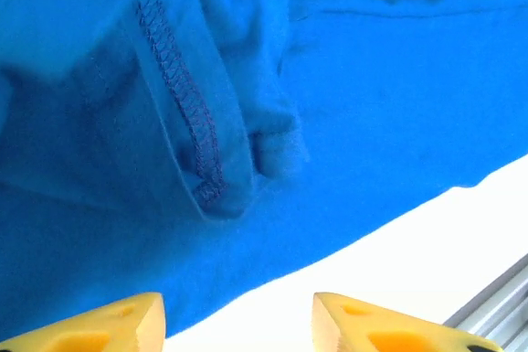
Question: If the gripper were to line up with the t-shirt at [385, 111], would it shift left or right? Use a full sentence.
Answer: The t-shirt at [385, 111] lies to the gripper's right.

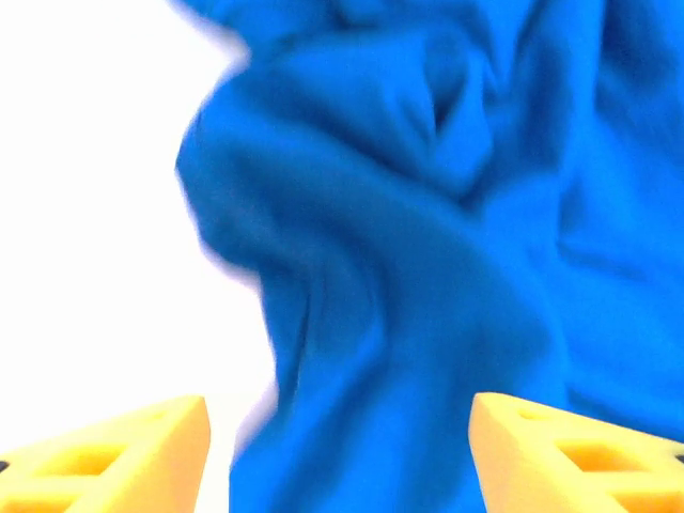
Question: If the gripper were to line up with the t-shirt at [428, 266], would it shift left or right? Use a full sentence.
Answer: The t-shirt at [428, 266] lies to the gripper's right.

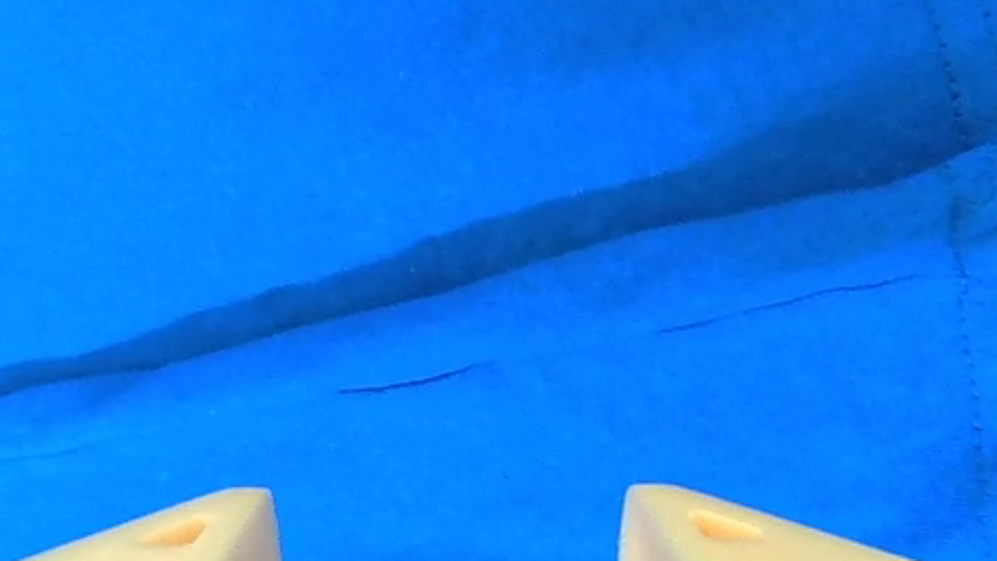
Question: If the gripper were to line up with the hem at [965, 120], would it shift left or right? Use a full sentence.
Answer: The hem at [965, 120] lies to the gripper's right.

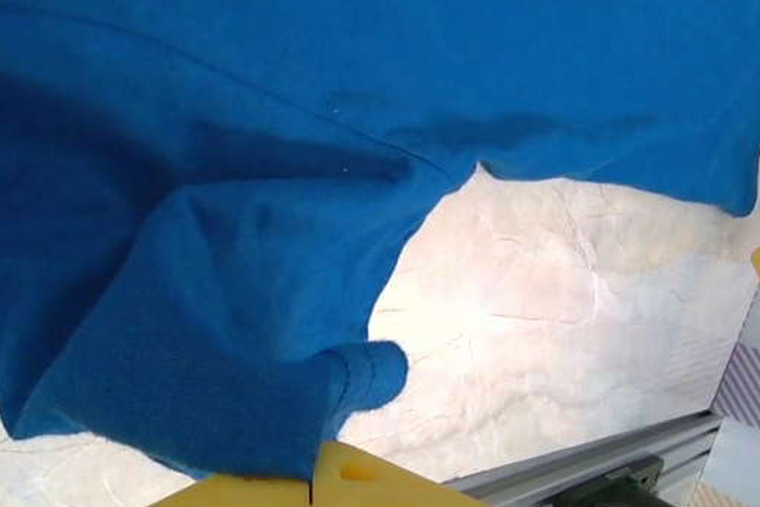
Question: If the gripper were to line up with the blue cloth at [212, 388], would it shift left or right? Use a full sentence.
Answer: The blue cloth at [212, 388] lies to the gripper's left.

